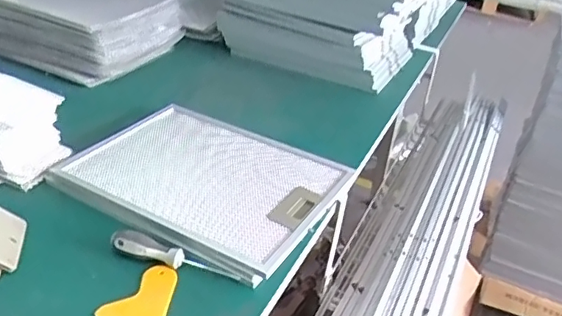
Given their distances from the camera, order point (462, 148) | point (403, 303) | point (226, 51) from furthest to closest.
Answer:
1. point (462, 148)
2. point (226, 51)
3. point (403, 303)

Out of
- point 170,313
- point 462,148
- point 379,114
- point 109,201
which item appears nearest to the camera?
point 170,313

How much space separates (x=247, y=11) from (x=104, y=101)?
361mm

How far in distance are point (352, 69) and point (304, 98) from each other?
119 millimetres

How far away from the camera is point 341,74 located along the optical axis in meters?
1.157

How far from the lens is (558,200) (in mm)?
1409

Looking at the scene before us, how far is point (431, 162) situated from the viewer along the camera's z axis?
138.4cm

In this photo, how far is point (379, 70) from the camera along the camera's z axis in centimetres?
120.7

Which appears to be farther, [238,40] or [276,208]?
[238,40]

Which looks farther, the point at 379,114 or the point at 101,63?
the point at 379,114

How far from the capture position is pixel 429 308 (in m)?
0.843

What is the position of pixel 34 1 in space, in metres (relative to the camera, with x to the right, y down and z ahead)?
(-0.564, -0.358, 1.315)

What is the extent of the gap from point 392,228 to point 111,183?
54.5 cm

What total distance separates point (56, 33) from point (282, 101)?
453 mm

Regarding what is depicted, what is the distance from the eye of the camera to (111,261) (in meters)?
0.665

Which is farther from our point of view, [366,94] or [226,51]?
[226,51]

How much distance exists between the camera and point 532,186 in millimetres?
1415

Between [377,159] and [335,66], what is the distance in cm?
95.0

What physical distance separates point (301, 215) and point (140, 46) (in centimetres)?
52.2

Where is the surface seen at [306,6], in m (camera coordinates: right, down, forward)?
(0.050, -0.297, 1.129)

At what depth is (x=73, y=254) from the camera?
2.197ft

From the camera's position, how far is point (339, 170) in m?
0.808

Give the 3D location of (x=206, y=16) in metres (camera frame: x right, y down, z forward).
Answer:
(-0.164, -0.311, 1.263)
